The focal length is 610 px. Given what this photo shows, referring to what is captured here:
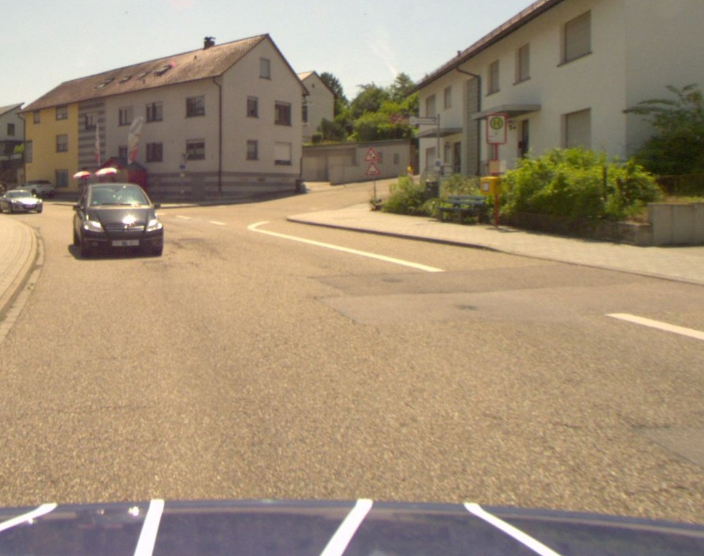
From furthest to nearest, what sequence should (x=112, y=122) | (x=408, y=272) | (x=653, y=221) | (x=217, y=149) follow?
(x=112, y=122) → (x=217, y=149) → (x=653, y=221) → (x=408, y=272)

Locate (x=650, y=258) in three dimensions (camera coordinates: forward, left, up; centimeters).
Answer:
(1267, -474, 44)

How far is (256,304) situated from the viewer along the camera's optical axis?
829cm

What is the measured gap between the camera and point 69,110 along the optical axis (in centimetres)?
4432

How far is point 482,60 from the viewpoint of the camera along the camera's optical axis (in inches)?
1068

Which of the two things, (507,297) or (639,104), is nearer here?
(507,297)

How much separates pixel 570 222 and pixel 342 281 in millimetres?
6902

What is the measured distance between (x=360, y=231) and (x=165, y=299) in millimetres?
10340

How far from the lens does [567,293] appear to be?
9.59 meters

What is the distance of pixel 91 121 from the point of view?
44.4 m

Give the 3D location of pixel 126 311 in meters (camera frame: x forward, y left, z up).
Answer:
(7.68, 2.93, -0.49)

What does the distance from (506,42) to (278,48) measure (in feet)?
64.6

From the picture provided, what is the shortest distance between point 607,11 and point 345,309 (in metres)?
14.1

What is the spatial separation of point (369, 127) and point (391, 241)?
156ft

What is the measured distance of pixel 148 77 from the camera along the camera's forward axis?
40.8 m

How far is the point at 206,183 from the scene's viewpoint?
3752 cm

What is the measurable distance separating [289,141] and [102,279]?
33.8 metres

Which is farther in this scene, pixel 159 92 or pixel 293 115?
pixel 293 115

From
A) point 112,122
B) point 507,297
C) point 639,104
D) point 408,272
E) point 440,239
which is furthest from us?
point 112,122

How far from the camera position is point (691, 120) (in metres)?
17.0

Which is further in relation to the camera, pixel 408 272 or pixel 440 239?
pixel 440 239

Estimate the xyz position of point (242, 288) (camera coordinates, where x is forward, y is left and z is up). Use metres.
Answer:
(9.36, 1.69, -0.19)

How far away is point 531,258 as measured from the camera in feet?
42.8
